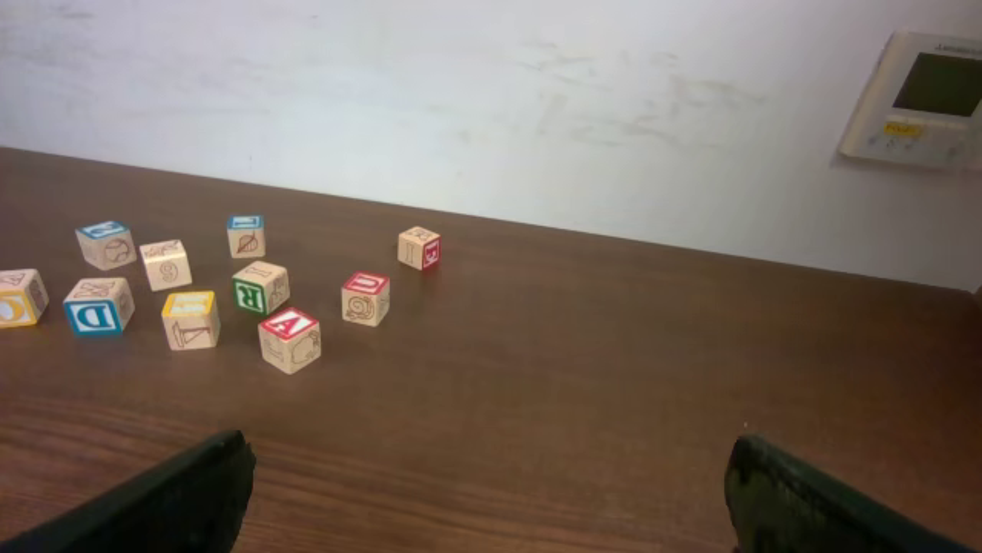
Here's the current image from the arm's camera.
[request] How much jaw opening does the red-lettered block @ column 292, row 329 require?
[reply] 4.3 centimetres
